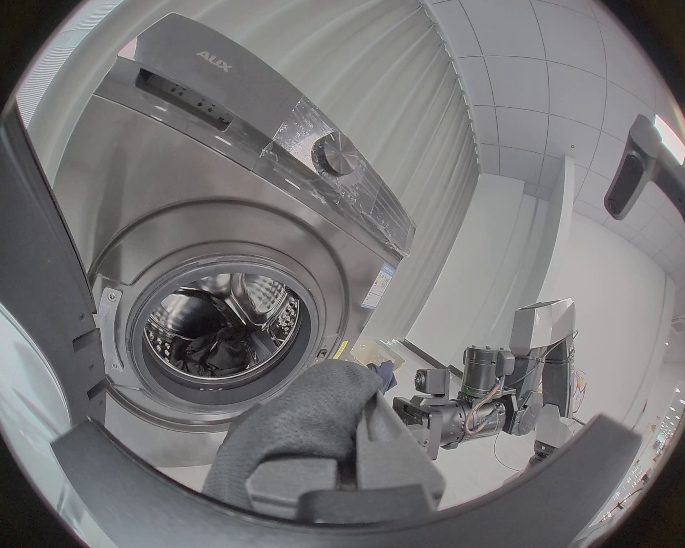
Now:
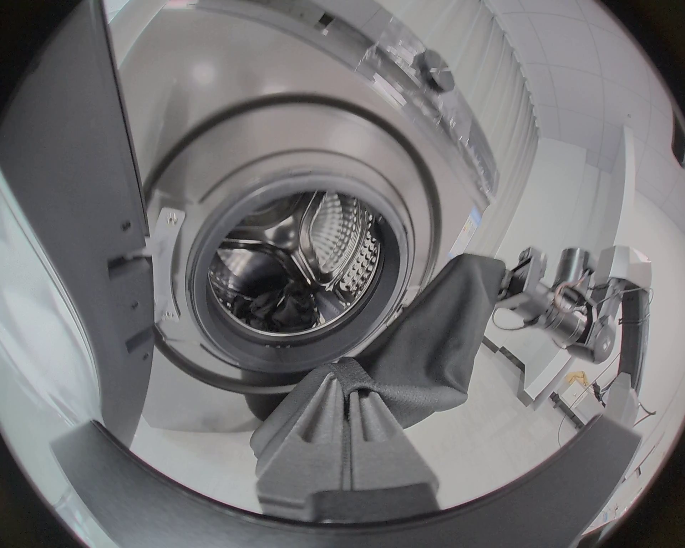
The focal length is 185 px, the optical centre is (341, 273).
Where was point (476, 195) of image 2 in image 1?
[385, 254]
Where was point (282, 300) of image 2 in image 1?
[214, 345]
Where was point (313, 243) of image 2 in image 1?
[246, 289]
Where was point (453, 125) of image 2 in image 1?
[354, 201]
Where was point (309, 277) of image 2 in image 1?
[244, 319]
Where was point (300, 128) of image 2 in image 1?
[209, 223]
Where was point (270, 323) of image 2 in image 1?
[205, 366]
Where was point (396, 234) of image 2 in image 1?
[303, 299]
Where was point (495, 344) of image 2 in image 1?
[441, 366]
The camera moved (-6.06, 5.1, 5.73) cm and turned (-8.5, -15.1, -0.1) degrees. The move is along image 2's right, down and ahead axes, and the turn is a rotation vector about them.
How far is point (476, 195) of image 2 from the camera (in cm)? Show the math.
Same point in image 1: (385, 254)
Lens distortion: too large to triangulate
Estimated depth: about 28.9 cm
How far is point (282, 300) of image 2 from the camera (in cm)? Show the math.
Same point in image 1: (214, 345)
Lens distortion: too large to triangulate
Estimated depth: about 41.3 cm
